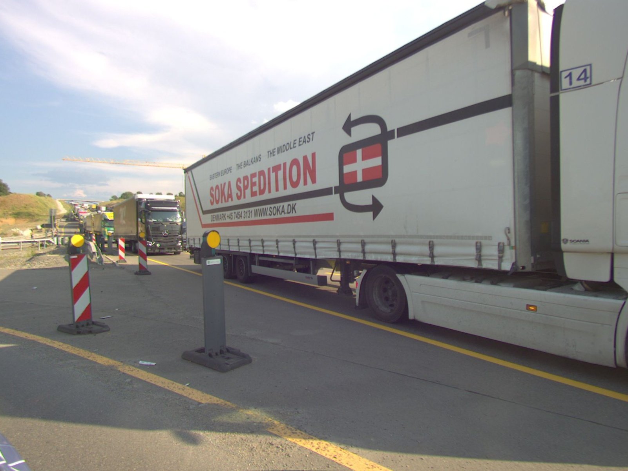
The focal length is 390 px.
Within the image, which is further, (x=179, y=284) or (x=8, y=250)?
(x=8, y=250)

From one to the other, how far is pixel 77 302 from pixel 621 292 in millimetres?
9921

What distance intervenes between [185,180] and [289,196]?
855 centimetres

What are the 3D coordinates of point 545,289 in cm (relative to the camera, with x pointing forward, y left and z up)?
(434, -248, -57)

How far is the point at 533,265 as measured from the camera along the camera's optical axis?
16.0 feet

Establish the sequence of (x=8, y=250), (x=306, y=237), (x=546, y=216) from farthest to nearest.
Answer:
(x=8, y=250), (x=306, y=237), (x=546, y=216)

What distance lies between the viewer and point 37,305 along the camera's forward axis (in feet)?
28.3

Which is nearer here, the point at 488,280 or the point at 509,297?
the point at 509,297

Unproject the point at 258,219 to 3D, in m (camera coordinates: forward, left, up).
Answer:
(9.83, 1.41, 0.39)

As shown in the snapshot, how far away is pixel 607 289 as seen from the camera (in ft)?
13.4

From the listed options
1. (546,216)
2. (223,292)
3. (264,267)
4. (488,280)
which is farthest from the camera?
(264,267)

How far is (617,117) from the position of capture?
3.70 m

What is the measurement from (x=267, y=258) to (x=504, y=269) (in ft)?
23.4

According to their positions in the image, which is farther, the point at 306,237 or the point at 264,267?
the point at 264,267

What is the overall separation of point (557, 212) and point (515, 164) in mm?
762

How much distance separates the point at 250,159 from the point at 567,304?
7.79 meters

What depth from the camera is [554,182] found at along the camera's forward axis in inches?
193

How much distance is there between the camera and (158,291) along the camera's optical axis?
10.2 metres

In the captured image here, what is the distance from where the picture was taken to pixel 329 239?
23.9ft

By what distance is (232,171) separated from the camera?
11.2 m

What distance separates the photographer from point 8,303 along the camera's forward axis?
894 cm

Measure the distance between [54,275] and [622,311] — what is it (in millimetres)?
16954

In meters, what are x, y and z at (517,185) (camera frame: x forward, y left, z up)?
(4.66, -2.34, 0.56)
